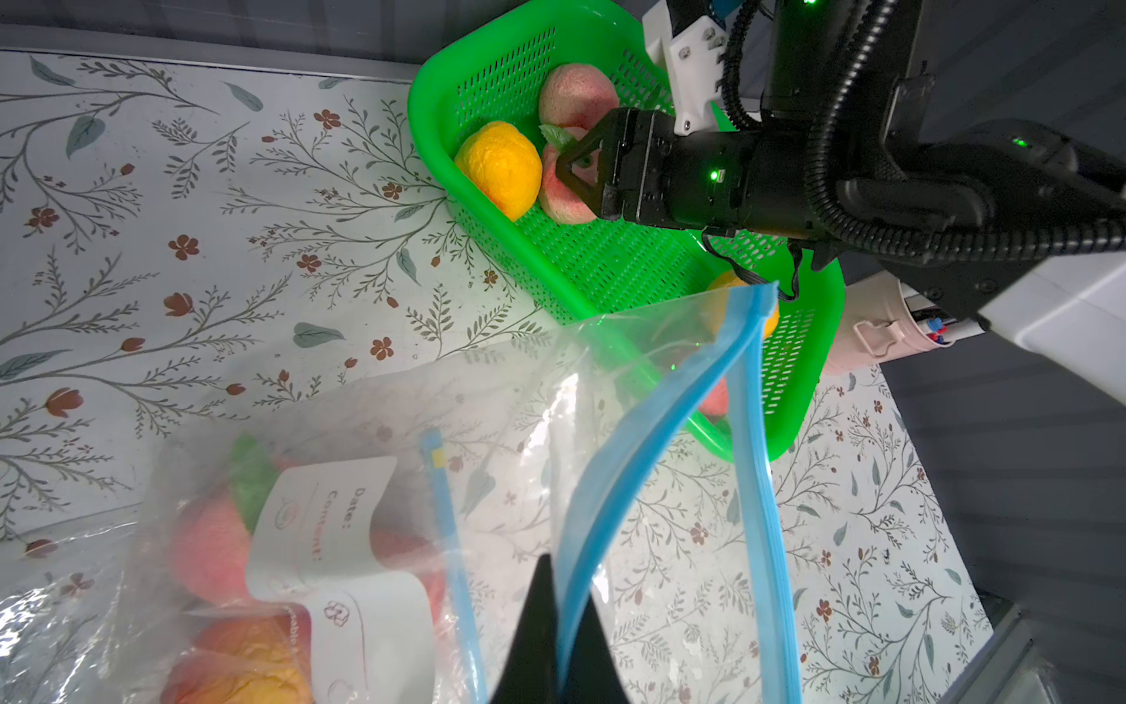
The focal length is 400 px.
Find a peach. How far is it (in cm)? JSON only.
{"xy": [576, 94], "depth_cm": 34.0}
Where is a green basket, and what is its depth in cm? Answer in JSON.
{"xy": [600, 267], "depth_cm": 38.7}
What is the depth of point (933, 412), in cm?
54.1
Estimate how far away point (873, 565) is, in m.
0.434
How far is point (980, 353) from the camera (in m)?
0.489
